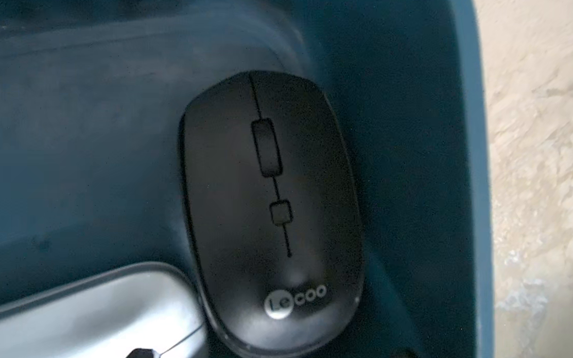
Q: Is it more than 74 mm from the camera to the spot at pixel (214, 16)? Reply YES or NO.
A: YES.
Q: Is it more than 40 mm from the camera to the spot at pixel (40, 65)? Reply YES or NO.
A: YES.
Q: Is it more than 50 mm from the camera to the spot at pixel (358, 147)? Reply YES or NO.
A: YES.
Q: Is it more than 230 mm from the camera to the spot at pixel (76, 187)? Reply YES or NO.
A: NO.
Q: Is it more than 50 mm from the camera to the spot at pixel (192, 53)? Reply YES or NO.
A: YES.
